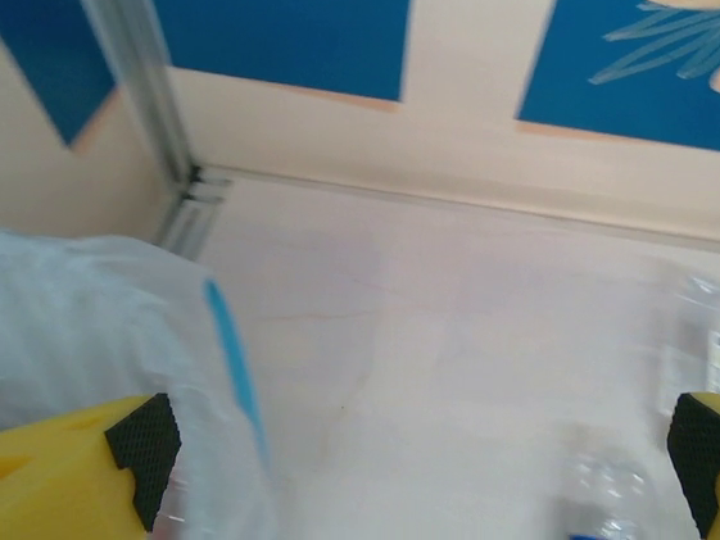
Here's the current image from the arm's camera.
Query: How far forward must the end effector still travel before its fingertips draw even with the white bag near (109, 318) in centimetres?
Result: Around 12.1 centimeters to go.
Query: Which way should the end effector shift to line up with the white bag, left or right?
Result: It's left for the white bag.
